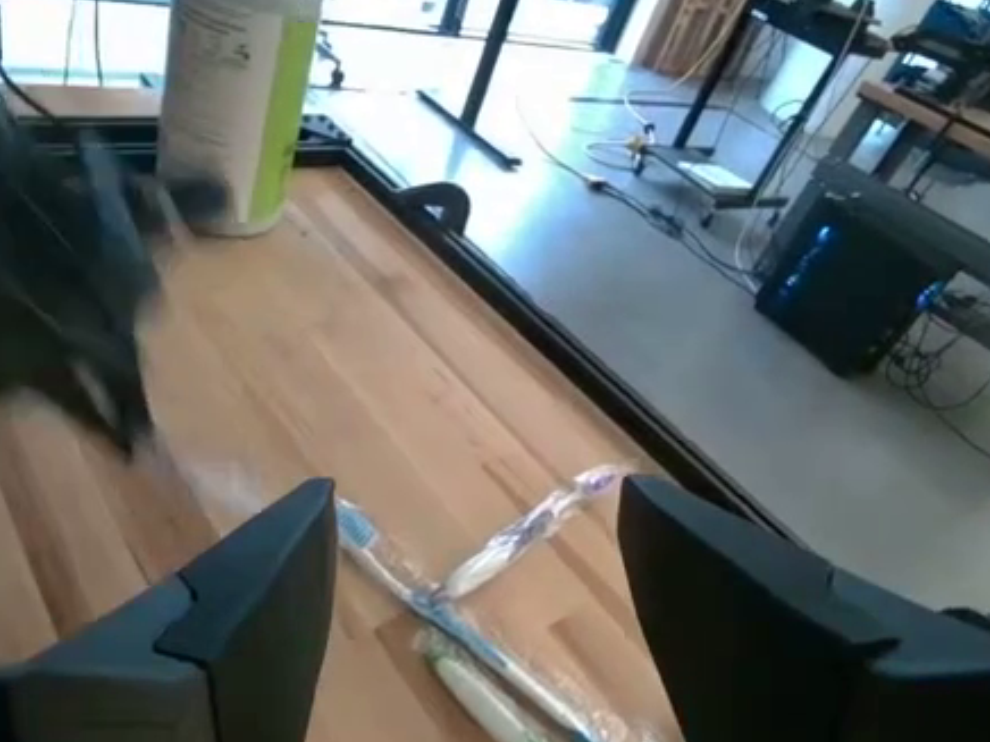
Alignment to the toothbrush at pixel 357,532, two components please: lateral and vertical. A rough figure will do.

The horizontal and vertical correction to target the toothbrush at pixel 357,532 is 5 cm to the left and 17 cm down.

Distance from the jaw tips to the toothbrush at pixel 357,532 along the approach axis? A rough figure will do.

To be level with the toothbrush at pixel 357,532, the gripper must still advance 25 cm.

